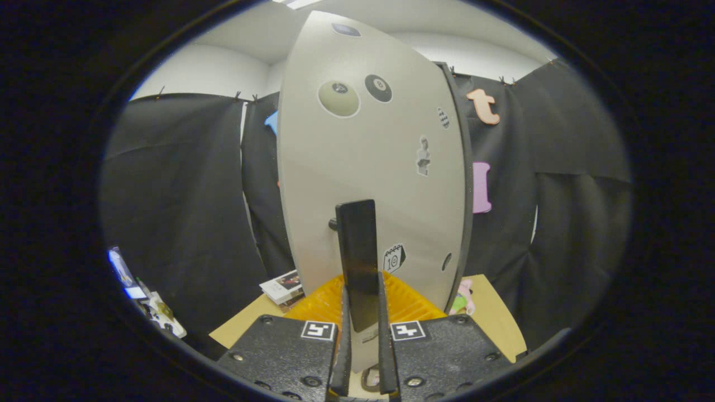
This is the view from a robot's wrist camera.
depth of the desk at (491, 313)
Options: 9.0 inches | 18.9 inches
18.9 inches
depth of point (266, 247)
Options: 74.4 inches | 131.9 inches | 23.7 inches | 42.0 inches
42.0 inches
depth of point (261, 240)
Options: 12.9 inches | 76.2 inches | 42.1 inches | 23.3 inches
42.1 inches
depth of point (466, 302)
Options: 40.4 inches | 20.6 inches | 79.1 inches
20.6 inches
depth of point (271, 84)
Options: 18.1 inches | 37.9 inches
37.9 inches
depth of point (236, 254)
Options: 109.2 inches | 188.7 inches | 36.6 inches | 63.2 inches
36.6 inches
